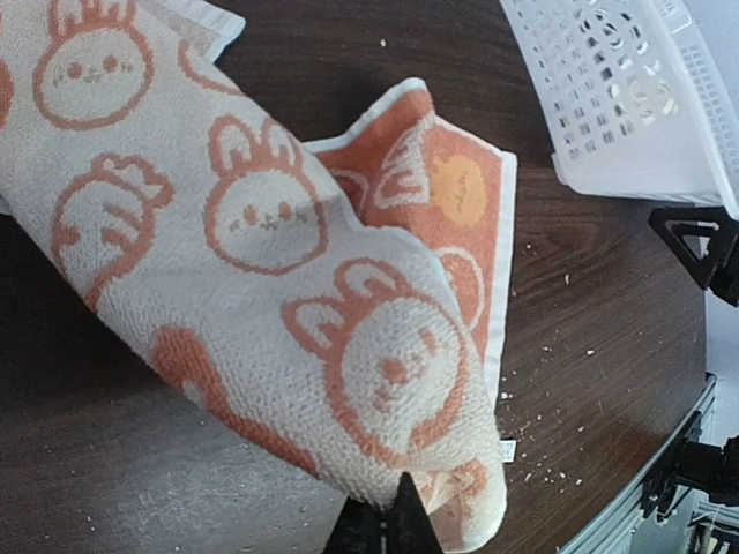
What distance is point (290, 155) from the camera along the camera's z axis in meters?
0.14

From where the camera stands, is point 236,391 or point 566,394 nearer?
point 236,391

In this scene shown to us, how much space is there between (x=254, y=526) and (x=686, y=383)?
54.9cm

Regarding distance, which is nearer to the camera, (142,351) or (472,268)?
(142,351)

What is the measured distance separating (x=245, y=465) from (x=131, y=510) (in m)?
0.06

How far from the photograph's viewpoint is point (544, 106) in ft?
0.84

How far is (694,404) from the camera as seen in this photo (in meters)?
0.44

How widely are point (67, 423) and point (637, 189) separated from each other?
1.122 feet

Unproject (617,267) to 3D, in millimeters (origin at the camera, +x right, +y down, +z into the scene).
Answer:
(215, -20, 306)

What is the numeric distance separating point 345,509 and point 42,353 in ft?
0.47

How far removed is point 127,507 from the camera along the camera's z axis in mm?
132

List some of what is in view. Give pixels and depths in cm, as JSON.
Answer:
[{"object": "rabbit towel", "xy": [266, 242], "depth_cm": 12.6}]

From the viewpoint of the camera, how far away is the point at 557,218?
0.865ft

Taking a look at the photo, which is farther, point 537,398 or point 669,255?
point 669,255

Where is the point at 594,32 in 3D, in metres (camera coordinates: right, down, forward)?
(0.145, -0.172, 0.195)

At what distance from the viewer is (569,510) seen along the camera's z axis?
27.5 cm

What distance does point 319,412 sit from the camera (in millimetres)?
83

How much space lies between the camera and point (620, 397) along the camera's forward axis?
1.017 feet
